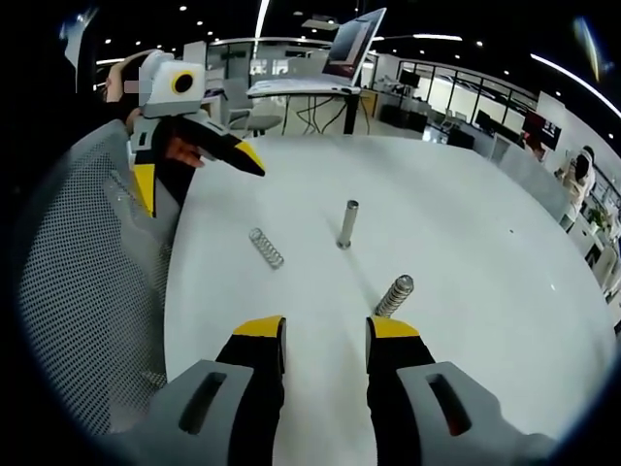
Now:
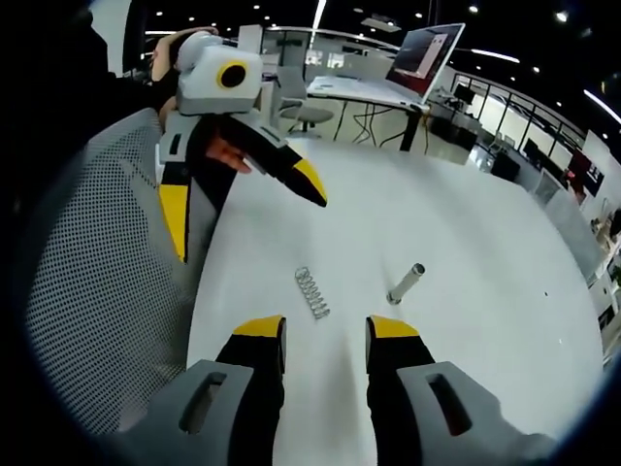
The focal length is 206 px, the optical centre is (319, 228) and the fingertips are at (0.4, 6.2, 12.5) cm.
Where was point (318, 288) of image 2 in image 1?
[273, 245]
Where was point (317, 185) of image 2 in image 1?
[255, 158]
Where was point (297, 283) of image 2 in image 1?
[253, 243]
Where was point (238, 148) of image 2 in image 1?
[191, 144]
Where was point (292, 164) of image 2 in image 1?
[233, 145]
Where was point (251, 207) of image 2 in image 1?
[209, 195]
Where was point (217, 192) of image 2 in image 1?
[179, 190]
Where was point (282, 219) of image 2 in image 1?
[235, 199]
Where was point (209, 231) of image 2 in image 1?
[173, 224]
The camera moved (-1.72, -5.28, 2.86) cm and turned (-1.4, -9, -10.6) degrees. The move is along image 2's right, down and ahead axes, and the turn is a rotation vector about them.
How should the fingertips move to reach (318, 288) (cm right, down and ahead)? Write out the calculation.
Same point in image 1: (273, 245)
Lens distortion: small
Corrected for the turn = (273, 245) rotated by (1.4, 9, 10.6) degrees = (304, 234)
Shift in y = 234 - 288 = -54 px
Pixels from centre = 234 - 228 = 6 px
Depth = (focal length * move down - pixels from centre * move ahead) / shift = (206 * (-5.28) - 6 * 2.86) / (-54) = (-1087.68 - 17.16) / (-54) = -1104.84 / (-54) = 20.5 cm
Right of the camera ~ 0.0 cm
Down from the camera ~ 6.2 cm
Offset = (right, down, depth) - fingertips = (0.0, 6.2, 20.5) - (0.4, 6.2, 12.5) = (-0.4, 0.0, 8.0) cm
Between the fingers? no
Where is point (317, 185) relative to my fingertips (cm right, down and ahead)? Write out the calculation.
Same point in image 1: (255, 158)
Lens distortion: too large to triangulate
Estimated depth ~ 18.4 cm
Right of the camera = (x - centre x) * depth / focal length = (317 - 319) * 18.4 / 206 = -0.2 cm
Down from the camera = (y - centre y) * depth / focal length = (185 - 228) * 18.4 / 206 = -3.8 cm
Offset = (right, down, depth) - fingertips = (-0.2, -3.8, 18.4) - (0.4, 6.2, 12.5) = (-0.6, -10.0, 5.9) cm
Between the fingers? no
